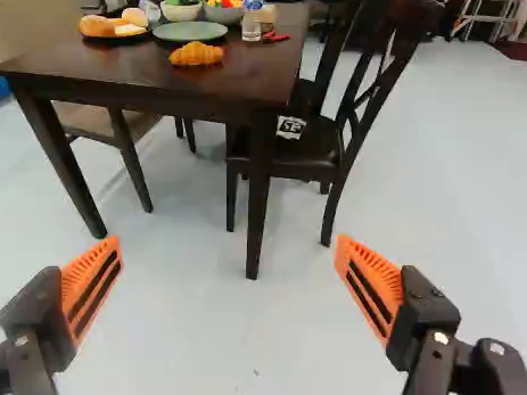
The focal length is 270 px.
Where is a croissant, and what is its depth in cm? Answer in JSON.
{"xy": [196, 52], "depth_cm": 68.1}
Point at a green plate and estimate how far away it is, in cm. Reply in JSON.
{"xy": [180, 32], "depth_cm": 91.0}
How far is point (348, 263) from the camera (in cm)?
16.4
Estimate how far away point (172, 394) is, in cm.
75.5
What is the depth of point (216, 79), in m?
0.63
